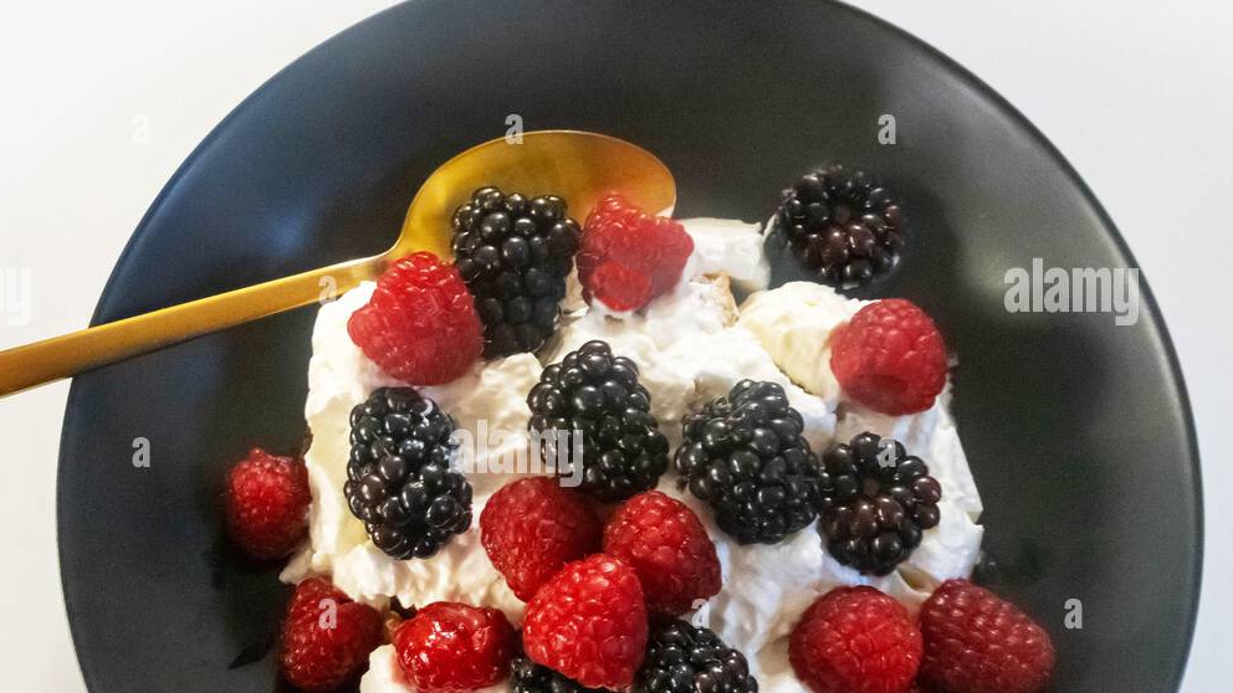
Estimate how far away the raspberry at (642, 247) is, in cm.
24.1
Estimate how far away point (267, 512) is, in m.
0.243
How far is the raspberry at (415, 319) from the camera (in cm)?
22.7
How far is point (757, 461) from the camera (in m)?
0.218
